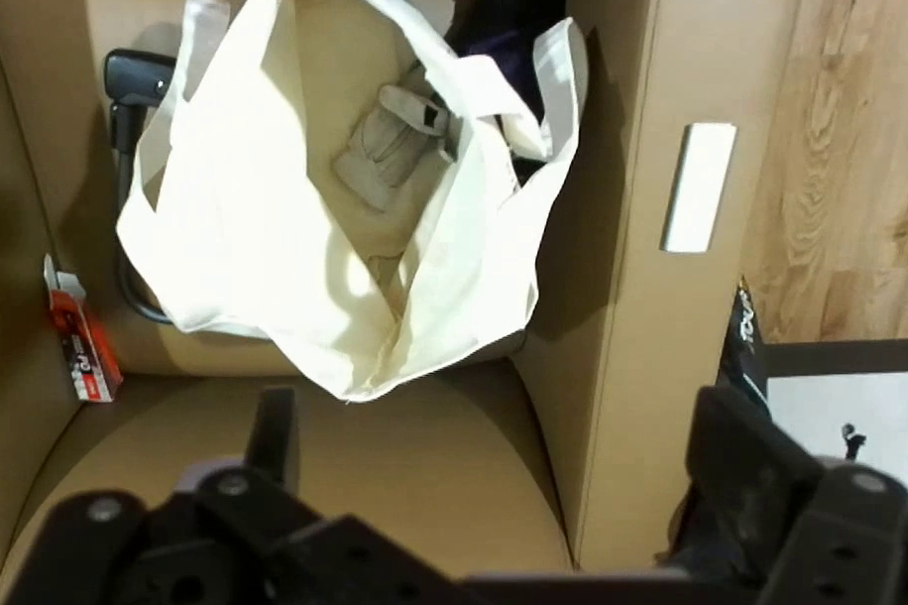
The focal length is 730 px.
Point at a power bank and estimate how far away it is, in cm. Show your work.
Pixel: (699, 189)
Opposite edges: (684, 253), (712, 122)
Apparent span = sqrt((712 - 684)**2 + (253 - 122)**2) = 134 px
True span ~ 9.4 cm
Depth = focal length * true span / apparent span = 730 * 9.4 / 134 = 51.2 cm
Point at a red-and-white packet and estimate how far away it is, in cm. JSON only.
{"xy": [86, 346], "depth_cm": 84.7}
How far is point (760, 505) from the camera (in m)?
0.133
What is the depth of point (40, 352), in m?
0.793
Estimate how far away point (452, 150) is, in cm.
70.2
